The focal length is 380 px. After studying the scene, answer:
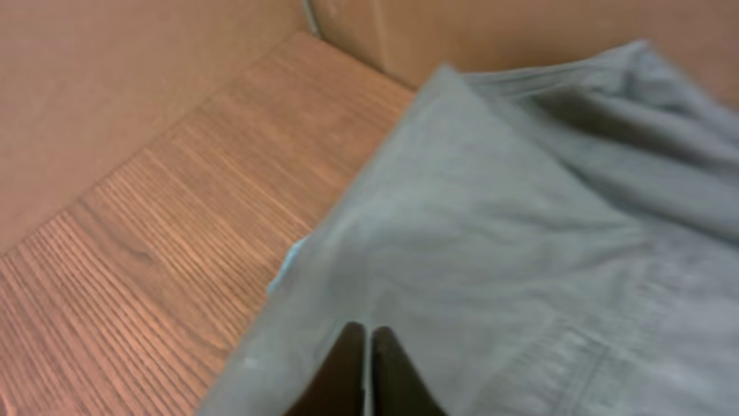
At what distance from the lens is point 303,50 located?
1.309ft

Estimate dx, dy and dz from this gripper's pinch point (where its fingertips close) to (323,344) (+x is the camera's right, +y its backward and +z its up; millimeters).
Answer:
(-29, -143, -53)

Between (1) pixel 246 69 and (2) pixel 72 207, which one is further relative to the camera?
(1) pixel 246 69

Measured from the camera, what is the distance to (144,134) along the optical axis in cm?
34.1

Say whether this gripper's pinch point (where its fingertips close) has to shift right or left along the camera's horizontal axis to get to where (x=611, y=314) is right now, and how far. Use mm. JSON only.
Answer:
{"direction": "right", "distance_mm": 130}

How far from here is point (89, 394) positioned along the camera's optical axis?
9.71 inches

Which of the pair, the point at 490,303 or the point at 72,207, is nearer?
the point at 490,303

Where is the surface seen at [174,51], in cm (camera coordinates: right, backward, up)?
(-17.0, -32.2, 13.7)

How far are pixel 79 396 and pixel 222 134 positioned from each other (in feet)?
0.742

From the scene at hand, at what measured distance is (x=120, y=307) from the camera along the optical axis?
274 mm

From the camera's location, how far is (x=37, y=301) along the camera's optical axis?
283 mm

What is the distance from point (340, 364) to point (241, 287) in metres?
0.224

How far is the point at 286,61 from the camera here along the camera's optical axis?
1.285 feet

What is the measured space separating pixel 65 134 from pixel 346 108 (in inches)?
9.07

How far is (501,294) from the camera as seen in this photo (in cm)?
21.8

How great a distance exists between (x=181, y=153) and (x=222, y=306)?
0.157 metres

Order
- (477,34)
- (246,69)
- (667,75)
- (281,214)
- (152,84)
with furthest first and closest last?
(246,69)
(152,84)
(281,214)
(477,34)
(667,75)

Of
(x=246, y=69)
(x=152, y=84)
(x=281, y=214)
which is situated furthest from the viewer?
(x=246, y=69)

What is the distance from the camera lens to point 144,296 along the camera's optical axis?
27.7 centimetres

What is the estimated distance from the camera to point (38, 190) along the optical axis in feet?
0.985

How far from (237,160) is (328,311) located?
168 millimetres

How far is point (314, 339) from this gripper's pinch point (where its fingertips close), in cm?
15.8

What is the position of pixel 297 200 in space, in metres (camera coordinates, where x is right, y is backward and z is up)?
(-0.060, -0.307, 0.007)

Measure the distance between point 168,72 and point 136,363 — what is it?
238mm

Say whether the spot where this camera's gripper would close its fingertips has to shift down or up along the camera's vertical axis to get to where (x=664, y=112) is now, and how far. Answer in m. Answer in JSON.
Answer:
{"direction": "up", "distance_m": 0.083}

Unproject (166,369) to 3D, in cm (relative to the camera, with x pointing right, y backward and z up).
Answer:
(-13.7, -25.0, -10.8)

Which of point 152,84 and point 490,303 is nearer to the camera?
point 490,303
